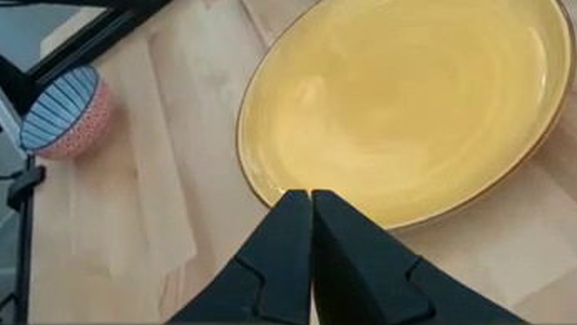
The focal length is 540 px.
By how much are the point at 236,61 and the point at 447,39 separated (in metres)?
0.230

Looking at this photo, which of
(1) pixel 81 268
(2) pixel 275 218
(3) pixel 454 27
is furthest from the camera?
(1) pixel 81 268

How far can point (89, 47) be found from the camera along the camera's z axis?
737mm

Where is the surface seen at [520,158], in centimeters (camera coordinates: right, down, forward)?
(14.2, -0.3, 33.7)

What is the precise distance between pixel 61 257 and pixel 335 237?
1.696 feet

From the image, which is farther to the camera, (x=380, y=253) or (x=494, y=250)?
(x=494, y=250)

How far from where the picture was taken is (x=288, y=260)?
7.5 cm

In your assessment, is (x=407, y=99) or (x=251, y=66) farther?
(x=251, y=66)

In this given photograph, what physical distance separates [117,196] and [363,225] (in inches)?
19.44

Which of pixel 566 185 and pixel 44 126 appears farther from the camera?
pixel 44 126

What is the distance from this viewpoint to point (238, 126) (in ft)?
1.574

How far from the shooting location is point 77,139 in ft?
1.902

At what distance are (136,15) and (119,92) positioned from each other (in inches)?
5.32

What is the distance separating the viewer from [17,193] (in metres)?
0.635

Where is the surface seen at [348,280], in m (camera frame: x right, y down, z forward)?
(0.008, 0.016, 0.076)

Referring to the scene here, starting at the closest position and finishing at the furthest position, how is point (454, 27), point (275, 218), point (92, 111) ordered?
1. point (275, 218)
2. point (454, 27)
3. point (92, 111)

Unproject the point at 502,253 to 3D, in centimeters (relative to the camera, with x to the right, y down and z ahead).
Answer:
(12.8, 5.4, 33.4)

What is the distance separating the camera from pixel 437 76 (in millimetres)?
419

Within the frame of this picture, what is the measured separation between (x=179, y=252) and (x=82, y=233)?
139 mm

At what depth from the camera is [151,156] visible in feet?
1.818

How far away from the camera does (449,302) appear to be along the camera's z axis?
0.065 m

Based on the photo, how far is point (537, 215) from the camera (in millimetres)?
336
